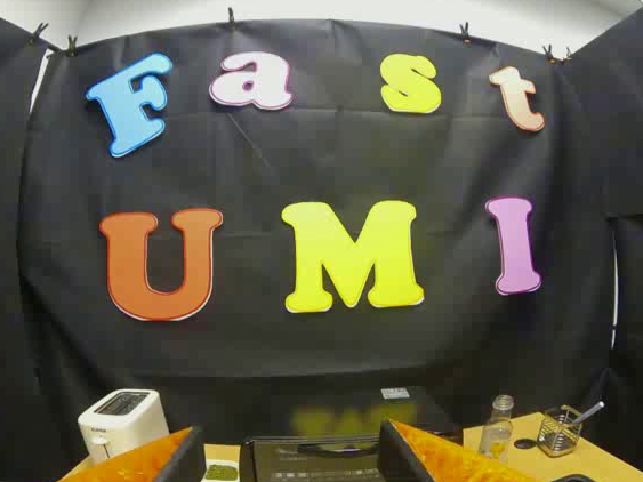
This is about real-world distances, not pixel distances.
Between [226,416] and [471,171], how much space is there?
97.3cm

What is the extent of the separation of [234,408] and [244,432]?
7.8 centimetres

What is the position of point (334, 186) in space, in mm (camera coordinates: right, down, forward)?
(34, -160, 935)

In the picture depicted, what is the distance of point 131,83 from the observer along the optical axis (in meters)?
0.91

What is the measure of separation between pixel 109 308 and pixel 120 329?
66 mm

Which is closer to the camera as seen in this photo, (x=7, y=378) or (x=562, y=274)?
(x=7, y=378)

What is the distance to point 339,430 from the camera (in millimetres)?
473

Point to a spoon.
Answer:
(593, 411)

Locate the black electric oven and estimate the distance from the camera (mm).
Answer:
(316,474), 445 mm

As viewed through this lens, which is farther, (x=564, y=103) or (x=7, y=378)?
(x=564, y=103)

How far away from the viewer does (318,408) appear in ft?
1.86

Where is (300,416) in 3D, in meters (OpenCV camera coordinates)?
(-0.029, 0.322, 0.529)

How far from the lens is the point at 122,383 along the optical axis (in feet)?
2.46

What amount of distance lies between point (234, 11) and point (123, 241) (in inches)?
37.42

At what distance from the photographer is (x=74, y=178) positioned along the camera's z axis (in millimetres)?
801

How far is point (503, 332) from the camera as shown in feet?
2.91

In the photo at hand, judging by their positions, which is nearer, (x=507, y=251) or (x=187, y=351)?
(x=187, y=351)

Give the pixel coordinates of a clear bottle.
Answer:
(498, 428)

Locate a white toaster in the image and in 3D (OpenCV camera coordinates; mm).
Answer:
(122,422), at (-356, 365, 509)

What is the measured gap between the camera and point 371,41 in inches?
40.02

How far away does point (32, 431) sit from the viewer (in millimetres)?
590
